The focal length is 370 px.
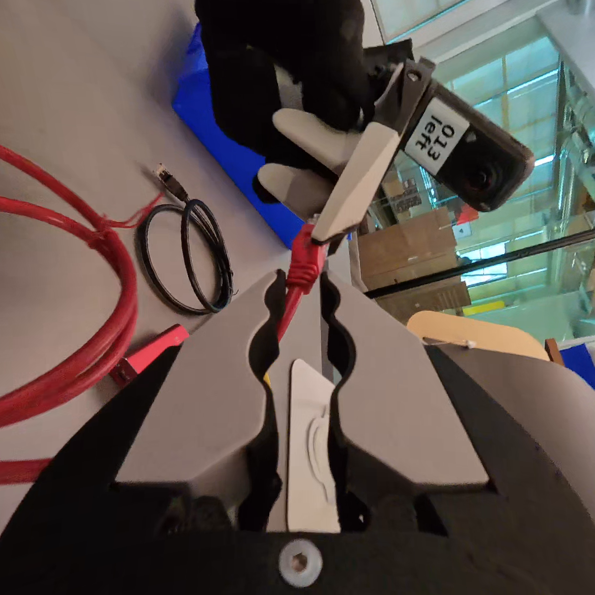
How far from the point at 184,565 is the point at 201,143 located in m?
0.467

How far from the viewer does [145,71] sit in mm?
389

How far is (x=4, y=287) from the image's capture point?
0.217 metres

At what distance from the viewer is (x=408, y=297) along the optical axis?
407.4 centimetres

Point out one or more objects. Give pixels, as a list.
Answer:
- coiled black cable (189, 255)

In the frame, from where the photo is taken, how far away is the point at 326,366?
620 mm

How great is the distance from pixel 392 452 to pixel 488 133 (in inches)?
9.04

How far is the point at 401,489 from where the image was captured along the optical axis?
6.3 centimetres

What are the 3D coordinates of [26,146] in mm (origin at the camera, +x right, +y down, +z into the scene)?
(-180, -100, 253)

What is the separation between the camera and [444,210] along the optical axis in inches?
143.03

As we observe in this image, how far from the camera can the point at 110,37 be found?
0.356 metres

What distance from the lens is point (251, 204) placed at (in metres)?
0.524

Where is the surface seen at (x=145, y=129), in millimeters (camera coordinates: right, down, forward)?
(-147, -163, 367)
